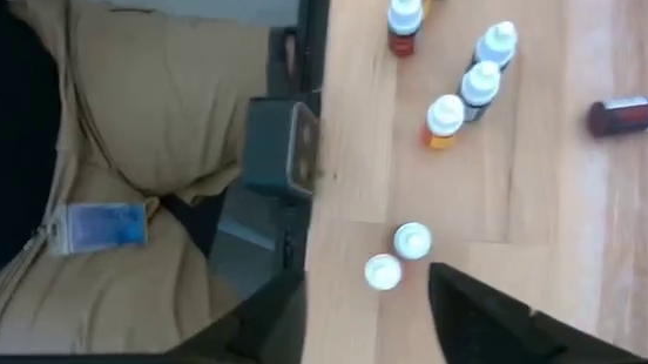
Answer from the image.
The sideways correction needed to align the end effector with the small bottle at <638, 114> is 14 cm to the right.
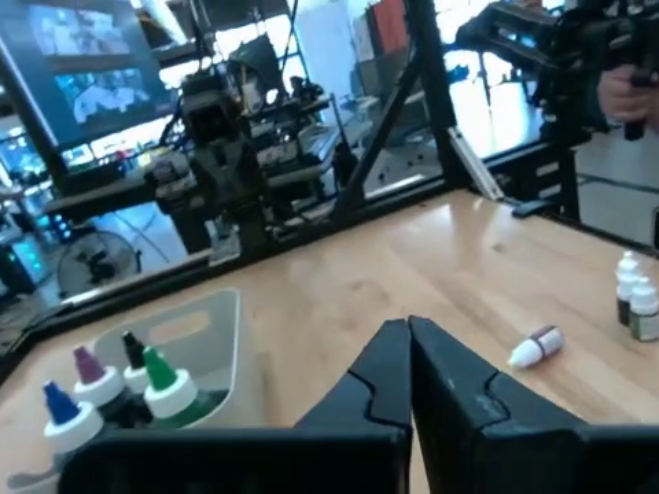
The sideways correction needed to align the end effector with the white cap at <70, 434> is 18 cm to the left.
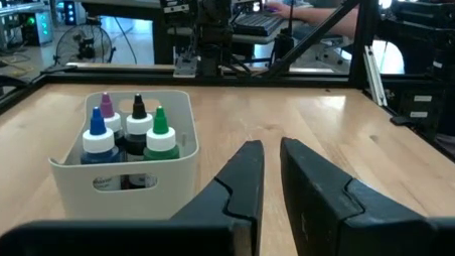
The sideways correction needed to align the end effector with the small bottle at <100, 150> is 14 cm to the left.
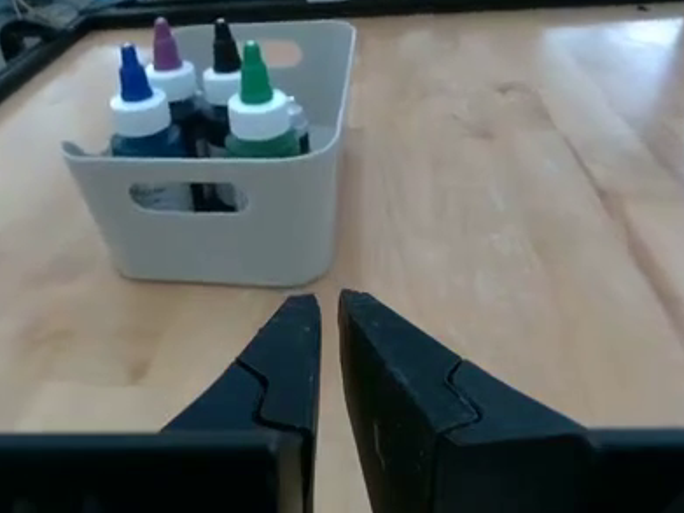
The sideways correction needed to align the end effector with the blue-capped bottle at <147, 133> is 7 cm to the left.
